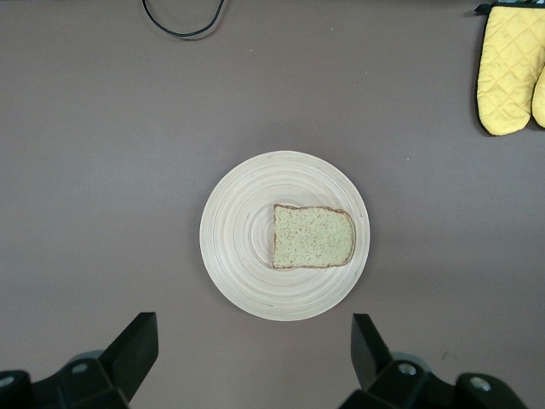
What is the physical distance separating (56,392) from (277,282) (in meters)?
0.521

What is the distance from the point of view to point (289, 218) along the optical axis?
0.591 meters

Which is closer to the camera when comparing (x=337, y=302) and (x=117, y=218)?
(x=337, y=302)

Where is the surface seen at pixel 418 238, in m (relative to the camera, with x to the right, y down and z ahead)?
(0.270, 0.056, 0.619)

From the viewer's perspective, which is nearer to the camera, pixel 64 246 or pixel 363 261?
pixel 363 261

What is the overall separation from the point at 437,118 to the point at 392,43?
162 millimetres

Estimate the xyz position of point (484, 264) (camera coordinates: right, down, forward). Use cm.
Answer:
(39.4, 10.6, 61.7)

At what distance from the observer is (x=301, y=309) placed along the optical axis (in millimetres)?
599

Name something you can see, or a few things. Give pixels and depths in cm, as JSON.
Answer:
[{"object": "bread", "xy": [312, 236], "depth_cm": 58.5}, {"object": "plate", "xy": [248, 247], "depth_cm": 61.2}]

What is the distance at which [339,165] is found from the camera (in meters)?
0.621

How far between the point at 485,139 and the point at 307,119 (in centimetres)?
33.4

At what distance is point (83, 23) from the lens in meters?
0.617

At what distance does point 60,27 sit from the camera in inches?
24.33

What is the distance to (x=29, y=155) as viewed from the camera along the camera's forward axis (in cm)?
62.5

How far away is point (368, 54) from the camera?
2.003ft

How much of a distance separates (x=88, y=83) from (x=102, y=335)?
19.02 inches

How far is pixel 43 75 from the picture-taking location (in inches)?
24.43

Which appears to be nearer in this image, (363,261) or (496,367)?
(363,261)
